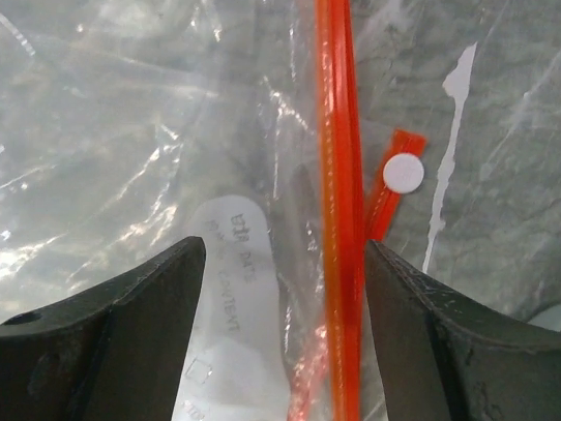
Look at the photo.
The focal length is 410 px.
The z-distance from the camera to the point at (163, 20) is 157 millimetres.
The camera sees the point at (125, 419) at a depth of 95 millimetres.
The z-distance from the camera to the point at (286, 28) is 155 millimetres.
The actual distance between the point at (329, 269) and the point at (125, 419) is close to 99 millimetres.
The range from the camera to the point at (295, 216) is 175 millimetres.
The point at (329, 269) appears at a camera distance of 173 millimetres.
